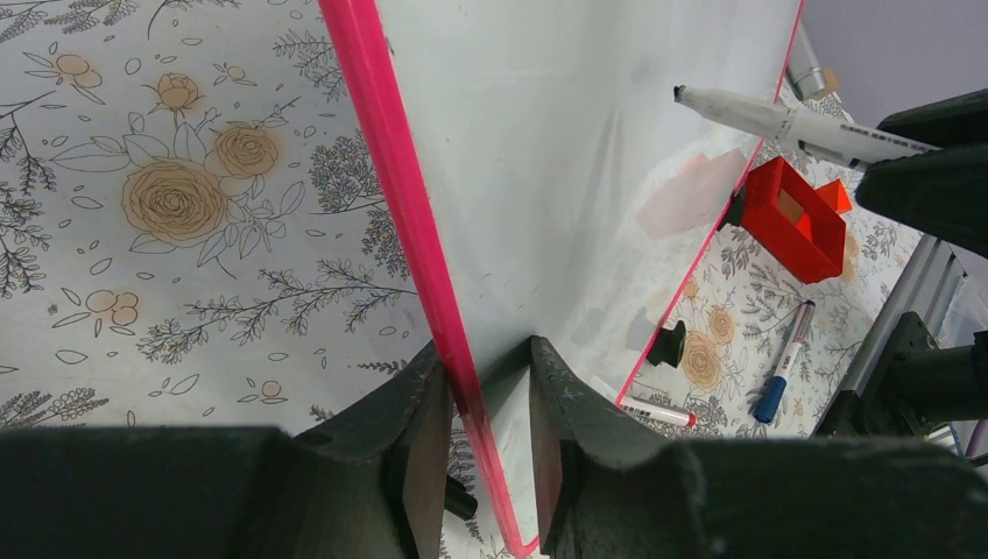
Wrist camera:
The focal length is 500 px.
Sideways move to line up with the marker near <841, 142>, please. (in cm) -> 8.6 cm right
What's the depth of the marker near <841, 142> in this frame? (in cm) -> approximately 12.0 cm
